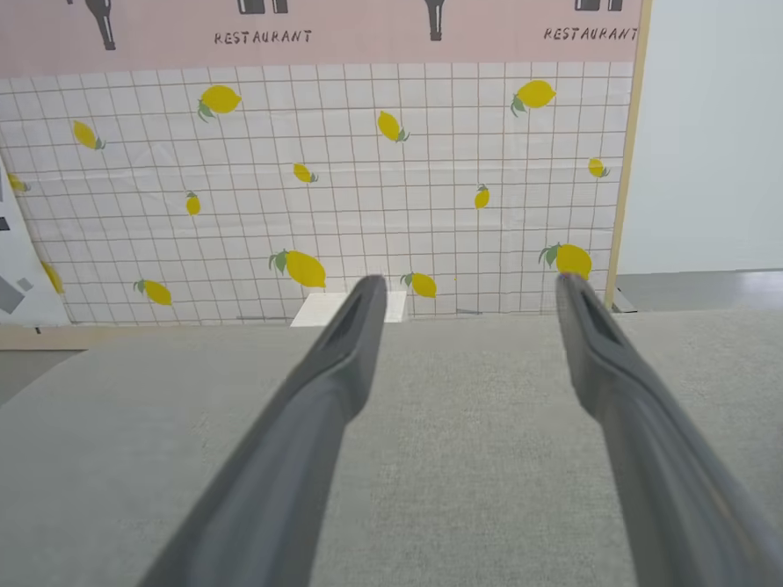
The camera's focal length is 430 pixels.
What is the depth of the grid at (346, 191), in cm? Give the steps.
True size ~ 126.0 cm
Endpoints: (18, 201), (617, 183)
Size in the image = sqrt((617 - 18)**2 + (201 - 183)**2) = 599 px
Distance from the camera = focal length * true size / size in the image = 430 * 126.0 / 599 = 90.5 cm
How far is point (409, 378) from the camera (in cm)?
35.4
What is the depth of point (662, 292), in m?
1.189
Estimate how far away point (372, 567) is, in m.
0.214
